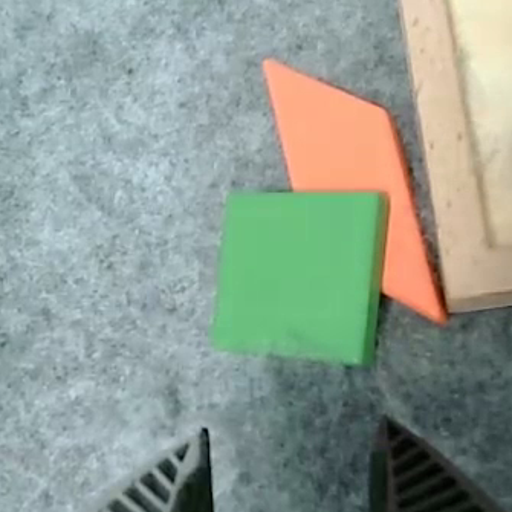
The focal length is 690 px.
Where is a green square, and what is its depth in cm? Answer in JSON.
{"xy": [303, 251], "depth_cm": 14.4}
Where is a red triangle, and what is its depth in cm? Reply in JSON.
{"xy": [340, 144], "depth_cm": 15.4}
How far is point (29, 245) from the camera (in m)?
0.17
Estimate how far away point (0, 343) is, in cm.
16.8
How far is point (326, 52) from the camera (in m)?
0.17
